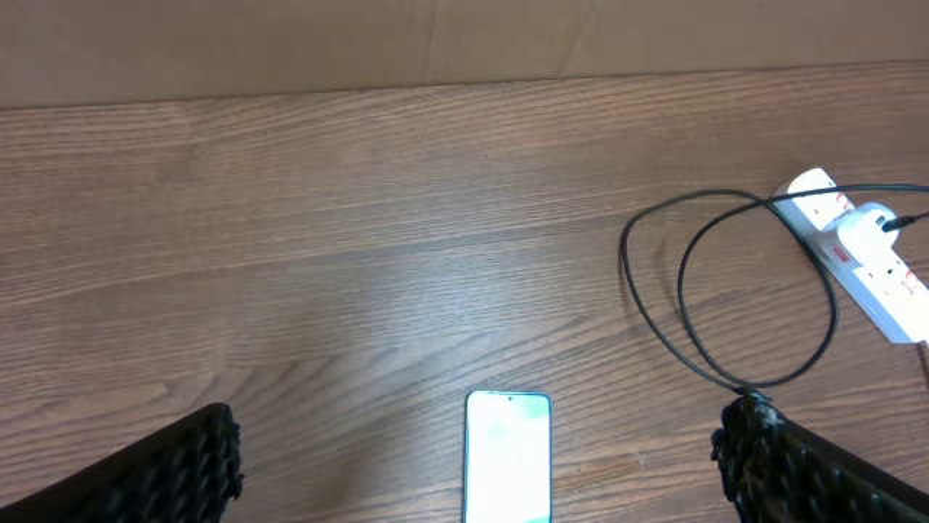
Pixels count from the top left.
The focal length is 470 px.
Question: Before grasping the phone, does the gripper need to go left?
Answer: no

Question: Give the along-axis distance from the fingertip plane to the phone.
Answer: 23.6 centimetres

